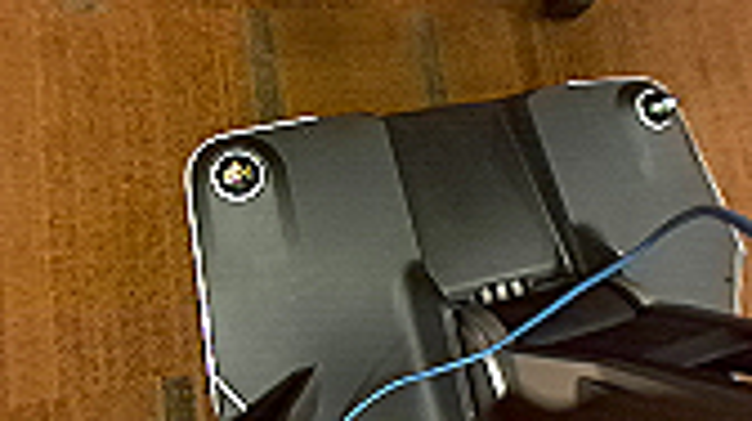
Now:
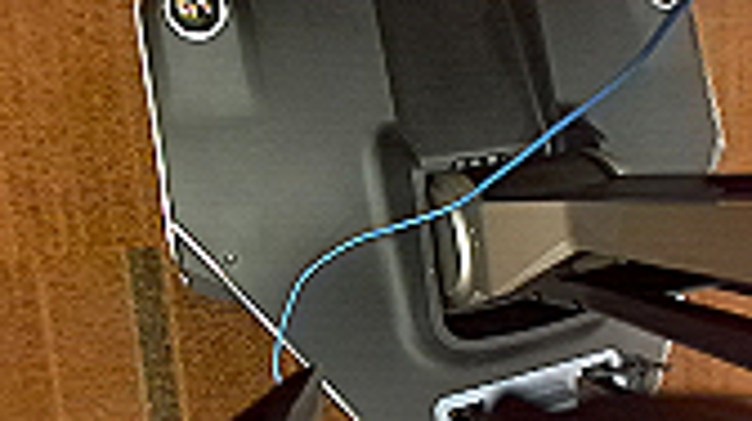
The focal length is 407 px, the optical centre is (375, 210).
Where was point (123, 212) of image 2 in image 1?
[159, 343]
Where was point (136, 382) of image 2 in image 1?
out of view
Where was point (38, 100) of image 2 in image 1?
[88, 242]
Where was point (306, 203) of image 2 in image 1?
[342, 346]
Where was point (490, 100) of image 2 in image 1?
[507, 227]
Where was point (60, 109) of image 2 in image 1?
[108, 249]
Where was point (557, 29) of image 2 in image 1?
[561, 158]
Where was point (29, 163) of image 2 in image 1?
[76, 301]
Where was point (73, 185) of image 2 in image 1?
[115, 320]
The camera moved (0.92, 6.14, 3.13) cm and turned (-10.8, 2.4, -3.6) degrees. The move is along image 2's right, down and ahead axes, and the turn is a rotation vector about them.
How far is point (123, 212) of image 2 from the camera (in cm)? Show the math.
In image 1: (159, 343)
Lens distortion: small
With the camera's turn undone = (159, 343) rotated by (10.8, -2.4, 3.6) degrees = (140, 250)
Shift in y = 250 − 212 = 38 px
Pixels from centre = 250 − 210 = 40 px
Depth = (focal length × move down − pixels from centre × move ahead) / shift = (407 × 6.14 − 40 × 3.13) / 38 = (2498.98 − 125.2) / 38 = 2373.78 / 38 = 62.5 cm
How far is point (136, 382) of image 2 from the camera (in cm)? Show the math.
In image 1: out of view, so can't triangulate
Depth by eye ≈ 63.8 cm
